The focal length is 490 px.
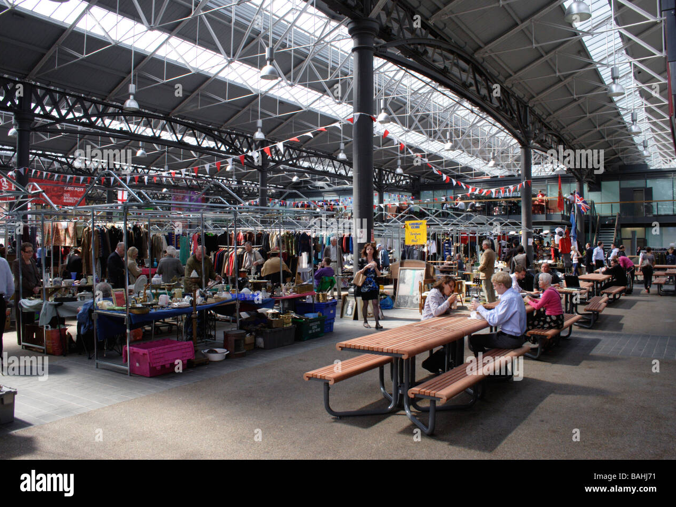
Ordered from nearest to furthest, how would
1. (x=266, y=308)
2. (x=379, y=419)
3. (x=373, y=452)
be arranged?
(x=373, y=452), (x=379, y=419), (x=266, y=308)

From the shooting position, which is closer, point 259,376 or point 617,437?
point 617,437

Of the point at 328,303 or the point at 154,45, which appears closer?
the point at 328,303

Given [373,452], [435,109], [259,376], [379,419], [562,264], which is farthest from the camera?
[435,109]

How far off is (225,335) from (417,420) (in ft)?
13.3

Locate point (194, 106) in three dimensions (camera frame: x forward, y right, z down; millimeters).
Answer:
(18800, -5556, -5667)

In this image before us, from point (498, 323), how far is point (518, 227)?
1260 centimetres

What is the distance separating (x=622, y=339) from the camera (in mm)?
8591

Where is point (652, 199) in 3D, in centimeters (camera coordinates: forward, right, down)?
(3271, 2115, -366)

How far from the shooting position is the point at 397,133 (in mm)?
26343

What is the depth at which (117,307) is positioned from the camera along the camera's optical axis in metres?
7.09

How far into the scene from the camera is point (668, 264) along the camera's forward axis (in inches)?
837

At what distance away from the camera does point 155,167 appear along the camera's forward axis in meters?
29.8

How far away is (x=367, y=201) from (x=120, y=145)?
19343 millimetres

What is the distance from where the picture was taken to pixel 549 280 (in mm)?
7694

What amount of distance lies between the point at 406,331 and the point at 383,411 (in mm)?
970

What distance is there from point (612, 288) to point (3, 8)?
1738 cm

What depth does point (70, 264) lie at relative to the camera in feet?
41.8

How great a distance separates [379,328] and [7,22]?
469 inches

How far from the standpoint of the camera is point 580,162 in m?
29.2

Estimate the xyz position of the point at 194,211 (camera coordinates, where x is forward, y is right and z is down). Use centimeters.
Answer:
(956, -282, -82)

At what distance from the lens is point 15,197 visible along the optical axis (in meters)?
13.1

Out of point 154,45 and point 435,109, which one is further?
point 435,109
